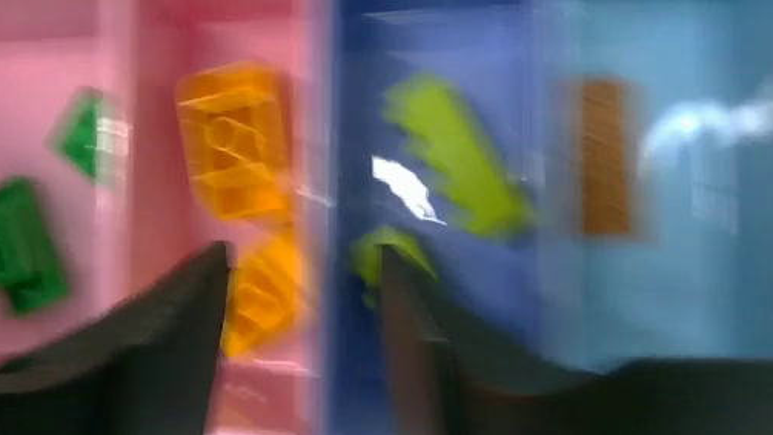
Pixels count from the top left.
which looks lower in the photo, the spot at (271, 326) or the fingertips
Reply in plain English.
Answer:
In the photo, the spot at (271, 326) appears lower than the fingertips.
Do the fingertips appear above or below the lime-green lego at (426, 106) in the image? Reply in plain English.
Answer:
The fingertips appear below the lime-green lego at (426, 106) in the image.
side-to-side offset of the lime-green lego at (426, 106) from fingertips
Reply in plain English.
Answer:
In the left-right direction, the lime-green lego at (426, 106) is displaced from the claw by 4.3 cm to the right.
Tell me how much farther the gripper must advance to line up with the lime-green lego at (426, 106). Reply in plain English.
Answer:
Along where the gripper points, the separation between its tips and the lime-green lego at (426, 106) is 8.6 cm.
